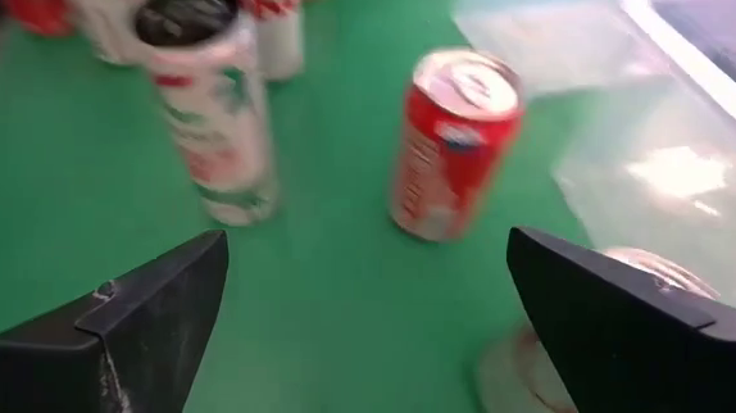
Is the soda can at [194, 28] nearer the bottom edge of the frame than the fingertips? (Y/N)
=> N.
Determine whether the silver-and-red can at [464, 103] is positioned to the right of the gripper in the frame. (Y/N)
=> Y
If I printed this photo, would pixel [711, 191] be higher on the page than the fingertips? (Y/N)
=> Y.
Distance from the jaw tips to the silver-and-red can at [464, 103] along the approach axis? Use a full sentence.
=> The remaining forward travel before the fingers are even with the silver-and-red can at [464, 103] is 119 mm.
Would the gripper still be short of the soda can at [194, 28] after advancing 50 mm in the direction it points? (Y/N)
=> Y
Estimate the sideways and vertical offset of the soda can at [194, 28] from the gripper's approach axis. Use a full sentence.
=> The sideways and vertical offset from the gripper's axis to the soda can at [194, 28] is 81 mm left and 55 mm up.
